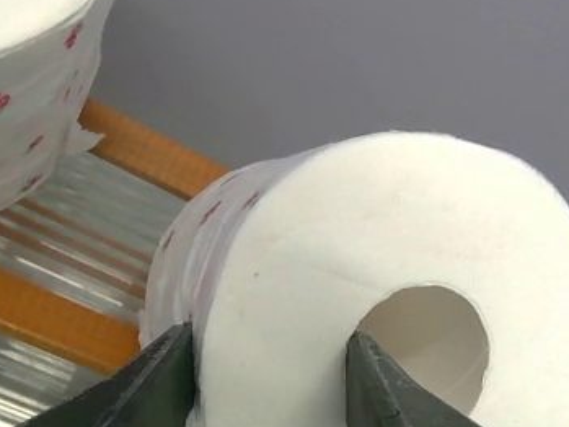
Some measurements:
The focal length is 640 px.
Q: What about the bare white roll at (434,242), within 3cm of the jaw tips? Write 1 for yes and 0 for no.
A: 0
